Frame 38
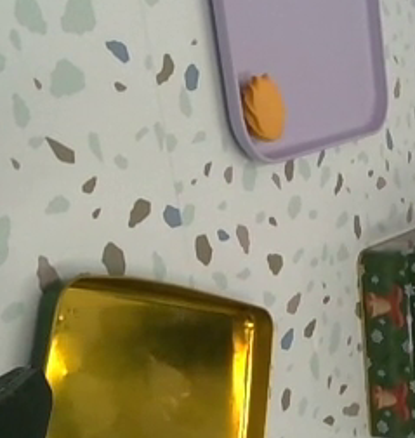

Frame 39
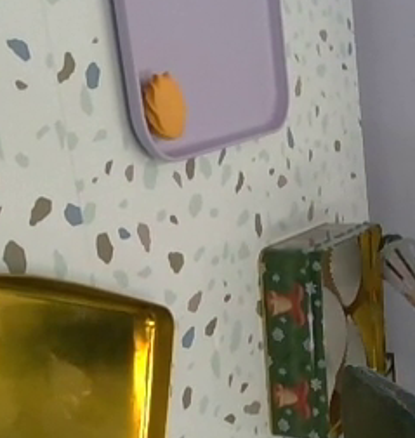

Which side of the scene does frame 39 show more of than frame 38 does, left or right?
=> Right.
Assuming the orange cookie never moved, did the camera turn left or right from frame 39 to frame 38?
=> Left.
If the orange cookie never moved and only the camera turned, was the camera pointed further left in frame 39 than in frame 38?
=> No.
